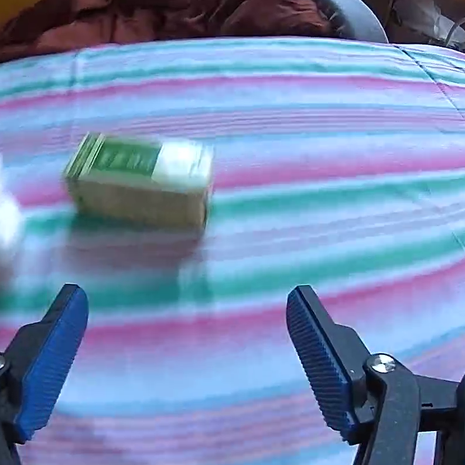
What is the true length of the small green box at 130,179, not its size in pixels? Use millimetres.
72

I'm curious how wide the small green box at 130,179 is. Use millimetres.
41

What's the camera's distance to the striped cloth at 407,182? Use millimetres.
202

Please give distance of the striped cloth at 407,182 from the small green box at 130,179. Use millimetres.
173

